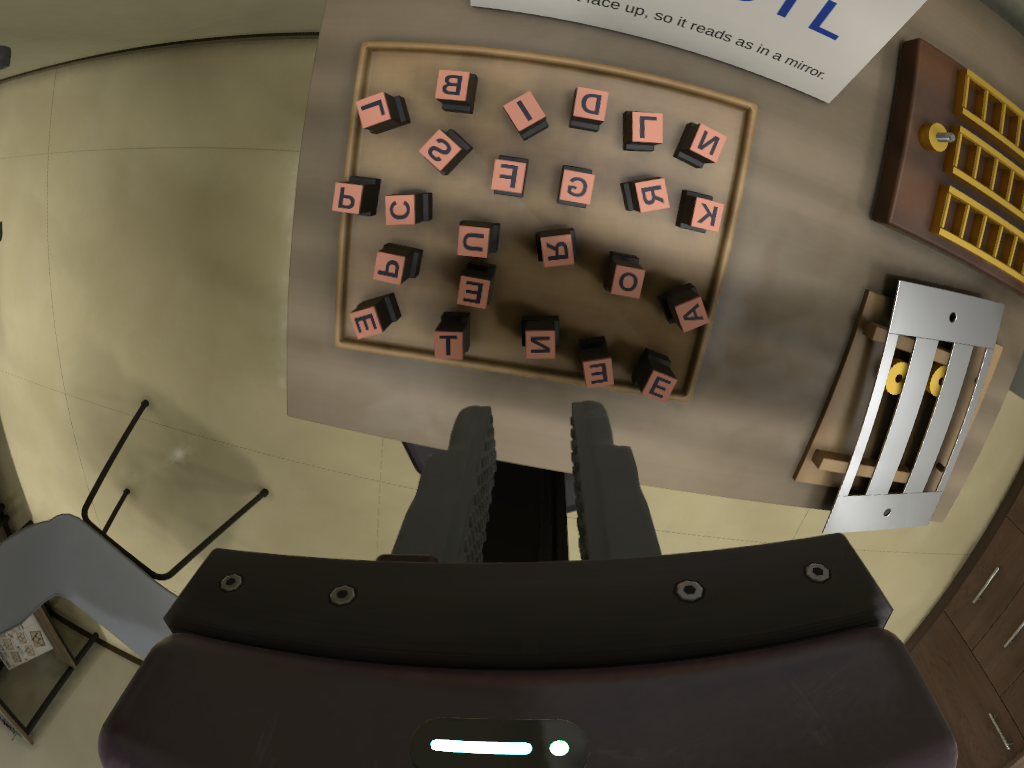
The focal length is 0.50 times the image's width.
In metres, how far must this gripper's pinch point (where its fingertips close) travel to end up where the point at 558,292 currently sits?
0.152

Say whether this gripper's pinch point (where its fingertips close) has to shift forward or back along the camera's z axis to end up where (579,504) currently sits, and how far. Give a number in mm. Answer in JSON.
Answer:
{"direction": "back", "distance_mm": 51}

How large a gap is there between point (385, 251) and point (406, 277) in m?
0.021

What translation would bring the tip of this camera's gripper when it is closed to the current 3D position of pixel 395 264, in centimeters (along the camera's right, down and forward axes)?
(-6.9, -7.9, 10.1)

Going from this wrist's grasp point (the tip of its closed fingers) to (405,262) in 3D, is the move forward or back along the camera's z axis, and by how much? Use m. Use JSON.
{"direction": "forward", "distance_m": 0.103}

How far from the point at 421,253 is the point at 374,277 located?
0.115ft

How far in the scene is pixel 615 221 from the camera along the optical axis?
10.98 inches

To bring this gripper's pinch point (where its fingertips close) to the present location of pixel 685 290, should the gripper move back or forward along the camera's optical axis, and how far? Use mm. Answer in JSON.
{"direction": "forward", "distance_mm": 117}

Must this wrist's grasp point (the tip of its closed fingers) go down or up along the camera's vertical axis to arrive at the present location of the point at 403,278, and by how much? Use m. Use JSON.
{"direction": "up", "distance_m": 0.073}

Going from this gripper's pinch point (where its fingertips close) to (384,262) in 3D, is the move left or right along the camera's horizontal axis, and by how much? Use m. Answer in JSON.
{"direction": "left", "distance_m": 0.075}

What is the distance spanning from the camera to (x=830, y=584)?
6.1cm

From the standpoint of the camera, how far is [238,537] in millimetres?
1439

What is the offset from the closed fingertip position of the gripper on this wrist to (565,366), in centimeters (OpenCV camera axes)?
(2.6, -2.6, 15.2)

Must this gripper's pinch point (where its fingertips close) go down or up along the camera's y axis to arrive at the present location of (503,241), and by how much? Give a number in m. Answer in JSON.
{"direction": "up", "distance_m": 0.097}

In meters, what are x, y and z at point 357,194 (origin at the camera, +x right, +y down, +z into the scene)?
(-0.082, -0.100, 0.250)

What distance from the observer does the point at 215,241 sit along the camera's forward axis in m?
1.074

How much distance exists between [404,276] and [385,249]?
0.019 meters

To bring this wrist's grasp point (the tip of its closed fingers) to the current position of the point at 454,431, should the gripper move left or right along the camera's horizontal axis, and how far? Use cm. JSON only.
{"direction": "left", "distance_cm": 2.3}

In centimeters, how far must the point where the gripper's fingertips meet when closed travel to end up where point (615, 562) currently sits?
9.1

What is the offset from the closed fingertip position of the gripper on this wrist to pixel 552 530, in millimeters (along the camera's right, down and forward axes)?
(51, 192, 540)
